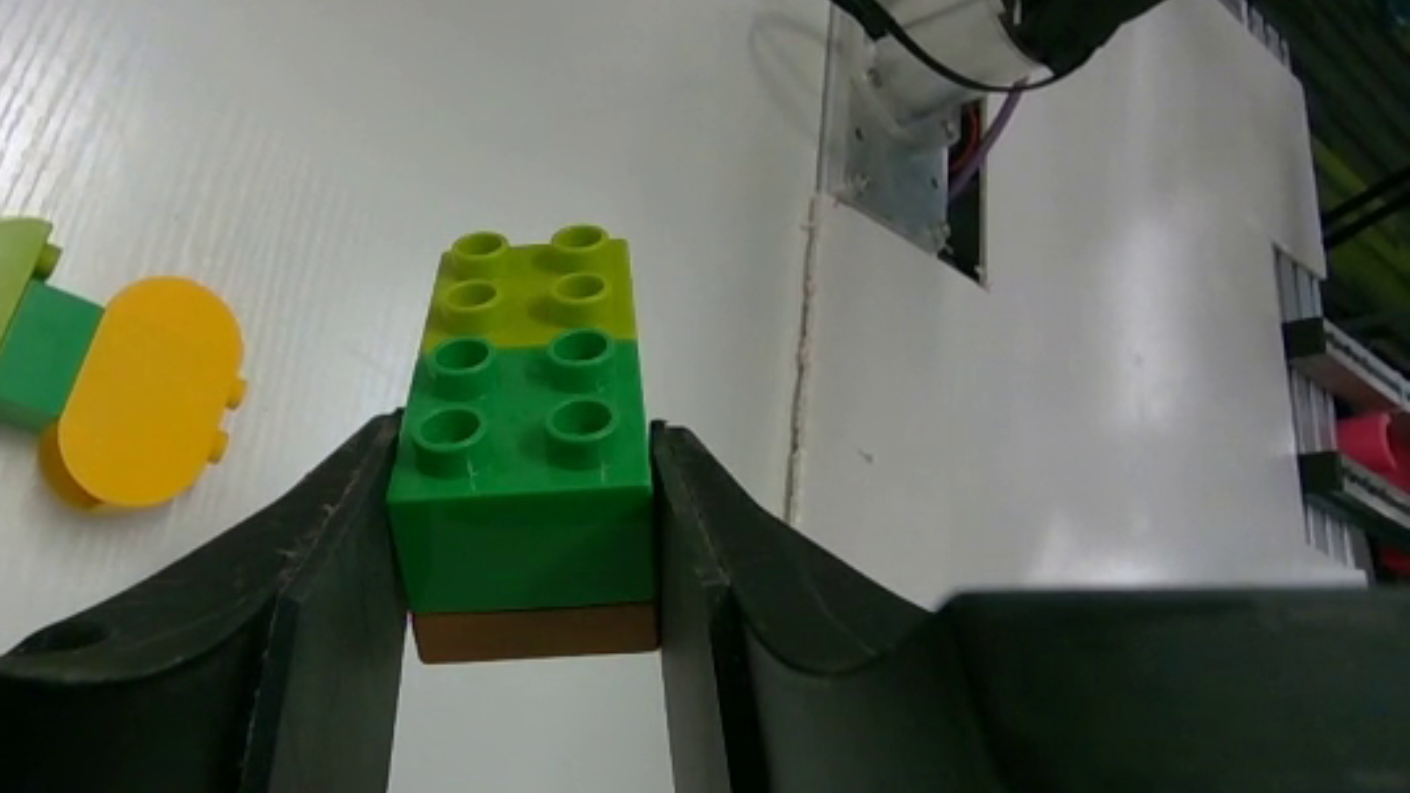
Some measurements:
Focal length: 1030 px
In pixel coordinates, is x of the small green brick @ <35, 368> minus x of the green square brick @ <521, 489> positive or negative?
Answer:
negative
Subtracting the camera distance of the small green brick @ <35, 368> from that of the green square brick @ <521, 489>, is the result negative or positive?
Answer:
negative
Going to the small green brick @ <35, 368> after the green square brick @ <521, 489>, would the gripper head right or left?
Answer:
left
